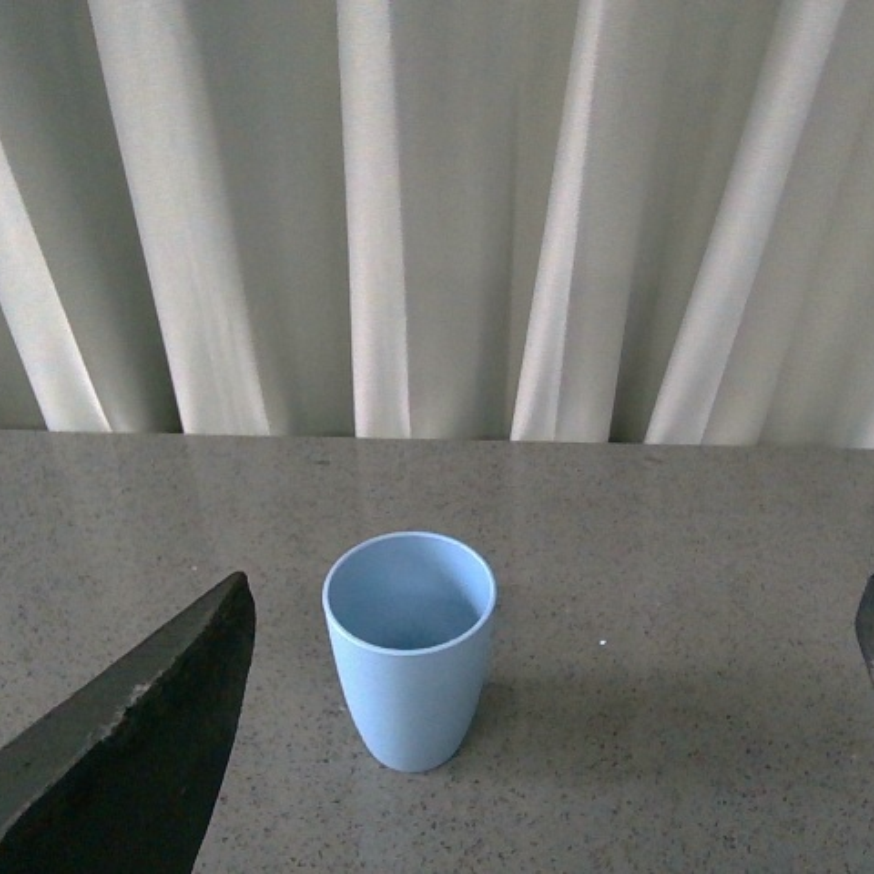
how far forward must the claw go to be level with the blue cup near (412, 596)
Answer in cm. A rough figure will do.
21 centimeters.
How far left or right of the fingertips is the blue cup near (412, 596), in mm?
Best guess: 45 millimeters to the left.
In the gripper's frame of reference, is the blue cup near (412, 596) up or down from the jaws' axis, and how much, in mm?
Move the gripper 187 millimeters down.
